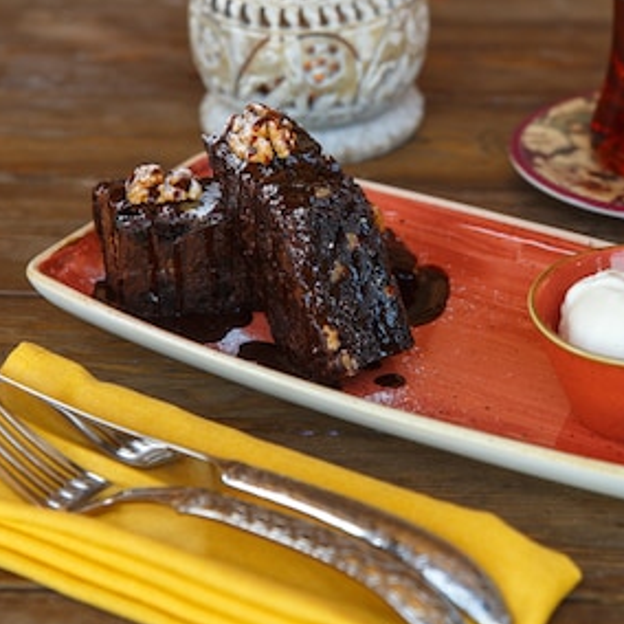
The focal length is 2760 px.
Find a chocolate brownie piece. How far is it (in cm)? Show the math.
Location: (308, 247)
Opposite edges: (244, 110), (368, 365)
Size in pixels = √((368 − 244)² + (365 − 110)²) = 284 px
True size ≈ 9.3 cm
Depth = focal length × true size / size in pixels = 2760 × 9.3 / 284 = 90.4 cm
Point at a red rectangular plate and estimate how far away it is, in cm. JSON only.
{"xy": [510, 368], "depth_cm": 91.6}
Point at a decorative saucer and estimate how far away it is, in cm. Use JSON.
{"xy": [618, 196], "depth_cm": 102.2}
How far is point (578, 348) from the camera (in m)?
0.857
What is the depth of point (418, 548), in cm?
79.8
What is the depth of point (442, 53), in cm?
118.7
